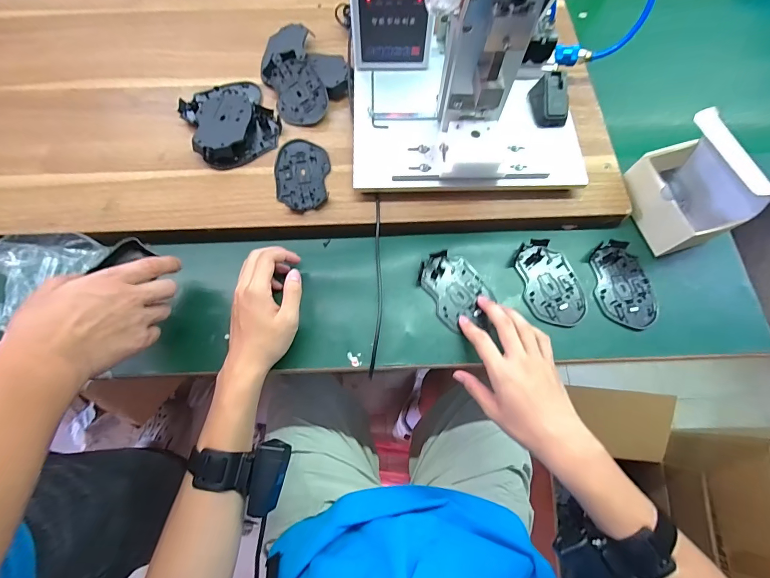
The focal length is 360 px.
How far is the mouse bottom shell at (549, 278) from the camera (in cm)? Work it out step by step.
Edge pixels: (531, 239), (566, 327)
True size: about 12.2 cm
Apparent size = sqrt((566 - 531)^2 + (327 - 239)^2) = 95 px
Distance from the camera = focal length * true size / apparent size = 360 * 12.2 / 95 = 46.2 cm
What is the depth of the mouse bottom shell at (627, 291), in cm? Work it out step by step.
Edge pixels: (600, 243), (643, 330)
True size: about 12.6 cm
Apparent size = sqrt((643 - 600)^2 + (330 - 243)^2) = 97 px
Distance from the camera = focal length * true size / apparent size = 360 * 12.6 / 97 = 46.8 cm
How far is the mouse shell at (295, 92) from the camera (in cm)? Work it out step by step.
Edge pixels: (298, 59), (298, 126)
True size: about 9.8 cm
Apparent size = 126 - 59 = 67 px
Distance from the camera = focal length * true size / apparent size = 360 * 9.8 / 67 = 52.7 cm
